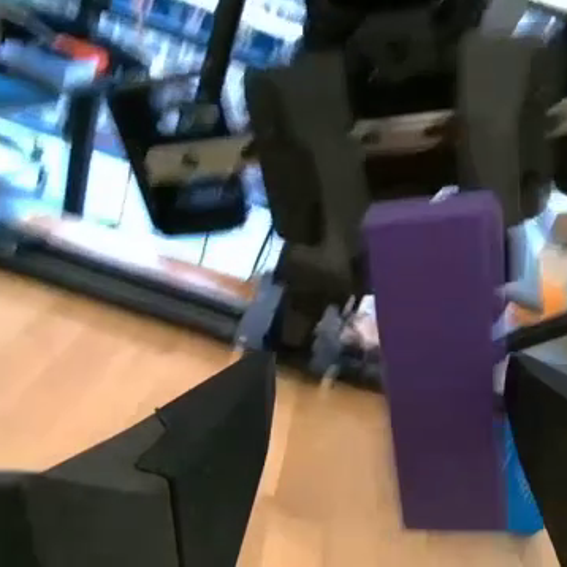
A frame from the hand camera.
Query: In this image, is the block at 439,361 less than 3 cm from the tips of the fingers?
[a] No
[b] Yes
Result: [b] Yes
